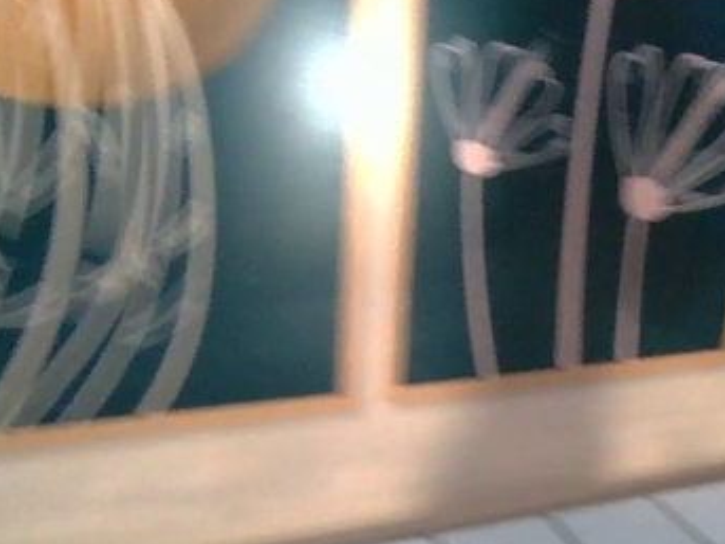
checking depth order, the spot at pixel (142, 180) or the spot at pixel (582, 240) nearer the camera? The spot at pixel (142, 180)
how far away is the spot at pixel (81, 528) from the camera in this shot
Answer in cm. About 55.4 cm
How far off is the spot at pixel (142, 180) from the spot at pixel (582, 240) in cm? About 31.5 cm
